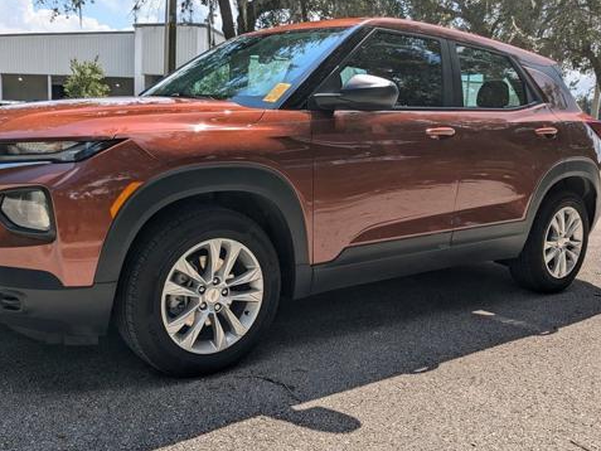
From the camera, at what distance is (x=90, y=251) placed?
8.58ft

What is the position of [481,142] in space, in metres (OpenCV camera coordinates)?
(1.18, -0.54, 4.04)

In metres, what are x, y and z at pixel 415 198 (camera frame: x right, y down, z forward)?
(0.68, -0.16, 3.71)

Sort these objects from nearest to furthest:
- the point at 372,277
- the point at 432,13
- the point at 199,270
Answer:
the point at 199,270, the point at 372,277, the point at 432,13

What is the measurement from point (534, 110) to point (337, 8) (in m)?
9.11

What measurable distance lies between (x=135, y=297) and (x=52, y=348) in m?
0.87

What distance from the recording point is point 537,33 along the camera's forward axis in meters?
16.9

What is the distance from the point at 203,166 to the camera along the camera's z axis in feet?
9.35

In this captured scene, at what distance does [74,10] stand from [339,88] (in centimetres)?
1387

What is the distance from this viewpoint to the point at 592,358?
3.70 m

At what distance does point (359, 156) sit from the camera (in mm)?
3382

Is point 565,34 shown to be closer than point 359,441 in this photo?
No

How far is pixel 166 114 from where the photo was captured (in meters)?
2.92

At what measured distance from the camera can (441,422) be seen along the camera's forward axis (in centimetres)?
282

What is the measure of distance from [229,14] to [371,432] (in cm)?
1290

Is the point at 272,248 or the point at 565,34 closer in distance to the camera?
the point at 272,248

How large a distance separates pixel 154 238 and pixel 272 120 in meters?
0.85

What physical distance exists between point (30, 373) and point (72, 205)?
1.00 meters

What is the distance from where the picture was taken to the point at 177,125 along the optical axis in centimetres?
283

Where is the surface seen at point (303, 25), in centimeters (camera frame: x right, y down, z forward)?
(2, -130, 398)

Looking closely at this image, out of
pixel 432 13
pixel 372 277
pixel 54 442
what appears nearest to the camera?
pixel 54 442

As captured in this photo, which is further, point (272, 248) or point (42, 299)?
point (272, 248)

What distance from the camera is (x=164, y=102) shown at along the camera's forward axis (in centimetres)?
329
